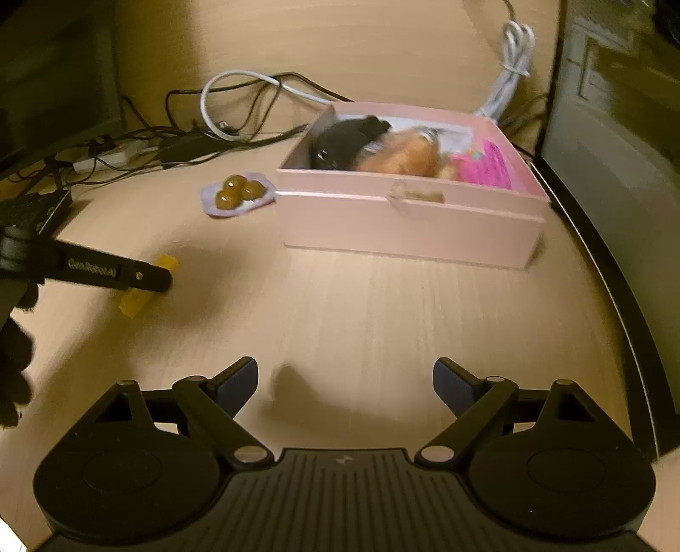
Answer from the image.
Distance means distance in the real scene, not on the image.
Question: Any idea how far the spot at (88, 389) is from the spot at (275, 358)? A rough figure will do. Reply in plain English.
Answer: Just about 14 centimeters.

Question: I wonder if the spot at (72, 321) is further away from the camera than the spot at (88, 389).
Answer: Yes

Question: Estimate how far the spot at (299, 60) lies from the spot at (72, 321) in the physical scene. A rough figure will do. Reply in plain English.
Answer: Roughly 41 centimeters.

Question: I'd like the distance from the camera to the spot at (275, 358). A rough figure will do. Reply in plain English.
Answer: 19 centimeters, roughly.

